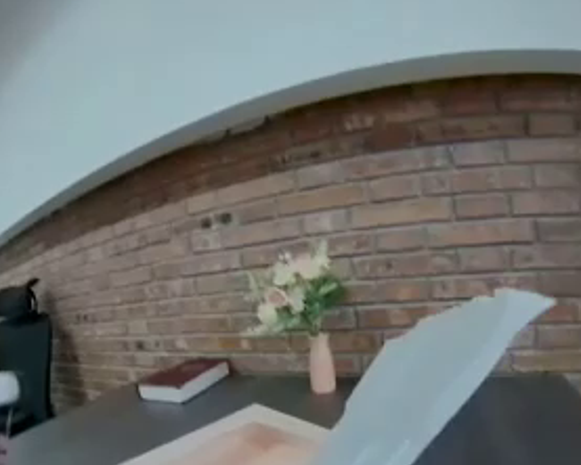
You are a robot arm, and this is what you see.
depth of the folder at (196, 461): 350 mm
depth of the spot at pixel (296, 55): 696 mm
the spot at pixel (315, 440) camera distance: 370 mm
depth order the spot at pixel (504, 174) vs the spot at pixel (342, 143) - farther: the spot at pixel (342, 143)
the spot at pixel (91, 394) or the spot at pixel (445, 233) in front: the spot at pixel (445, 233)
camera depth of the spot at pixel (147, 193): 1051 mm
